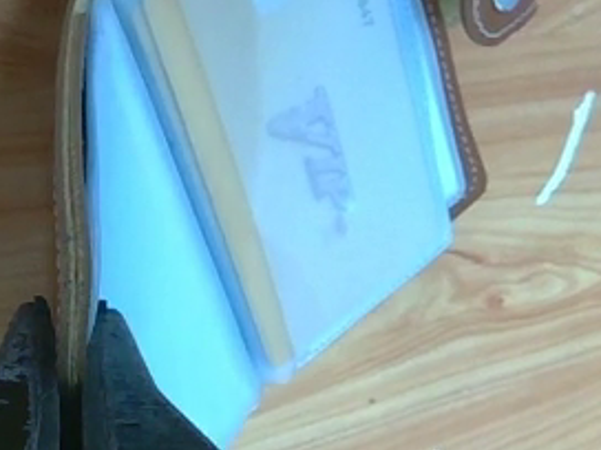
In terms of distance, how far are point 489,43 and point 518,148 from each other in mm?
35

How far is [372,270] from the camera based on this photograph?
19.9 cm

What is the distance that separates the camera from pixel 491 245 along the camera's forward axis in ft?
0.845

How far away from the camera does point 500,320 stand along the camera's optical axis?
0.868 ft

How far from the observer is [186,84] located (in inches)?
6.36

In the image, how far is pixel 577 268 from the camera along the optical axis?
0.924ft

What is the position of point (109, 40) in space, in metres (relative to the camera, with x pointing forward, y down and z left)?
(0.152, -0.030, 0.031)

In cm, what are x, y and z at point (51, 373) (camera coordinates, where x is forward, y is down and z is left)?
(10.9, 1.8, 2.9)

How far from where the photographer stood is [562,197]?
272 mm

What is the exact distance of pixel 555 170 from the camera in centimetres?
26.9

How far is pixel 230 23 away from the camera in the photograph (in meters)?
0.166

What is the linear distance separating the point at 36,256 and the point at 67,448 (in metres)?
0.090

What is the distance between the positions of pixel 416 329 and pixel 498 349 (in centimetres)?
3.1

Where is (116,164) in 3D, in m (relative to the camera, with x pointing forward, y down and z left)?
(0.152, -0.010, 0.030)

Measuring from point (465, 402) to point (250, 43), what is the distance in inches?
5.12

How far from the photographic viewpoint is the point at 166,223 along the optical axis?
16.2 centimetres
